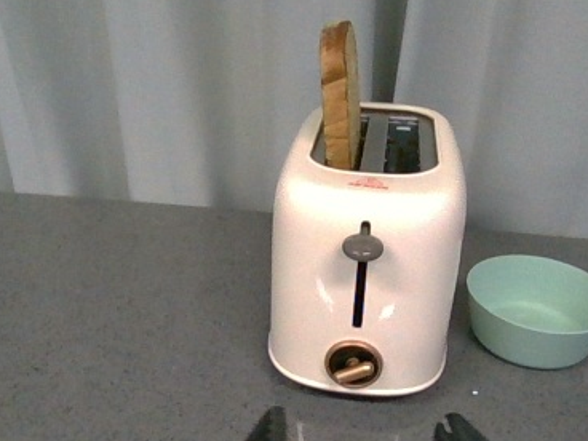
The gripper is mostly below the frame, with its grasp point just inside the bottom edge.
how much to nudge the hand left or right for the white pop-up toaster near column 366, row 240
Measure in centimeters. Return JSON. Use signs: + is right.
Answer:
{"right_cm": 3.0}
Is the brown slice near column 337, row 50 still farther away than 30 centimetres along the line the tool tip is pointing? Return JSON.
Answer:
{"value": true}
How far in front of the tool tip does the white pop-up toaster near column 366, row 240 sit along the approach axis, ignoring sideways offset in centimeters? Return JSON.
Answer:
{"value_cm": 25.7}
